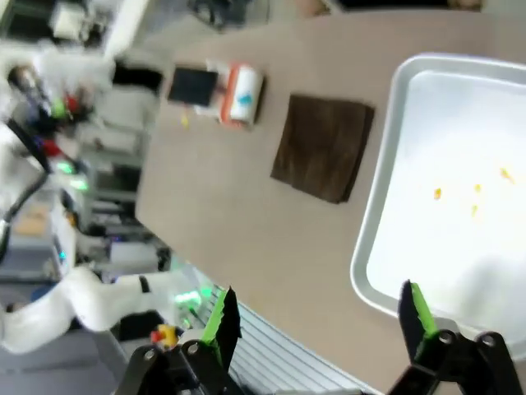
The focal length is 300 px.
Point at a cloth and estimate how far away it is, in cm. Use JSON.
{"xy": [322, 148], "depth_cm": 46.3}
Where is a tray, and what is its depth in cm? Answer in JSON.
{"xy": [386, 214], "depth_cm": 39.4}
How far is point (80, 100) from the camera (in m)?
1.820
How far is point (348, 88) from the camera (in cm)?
44.3
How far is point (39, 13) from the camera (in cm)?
348.2
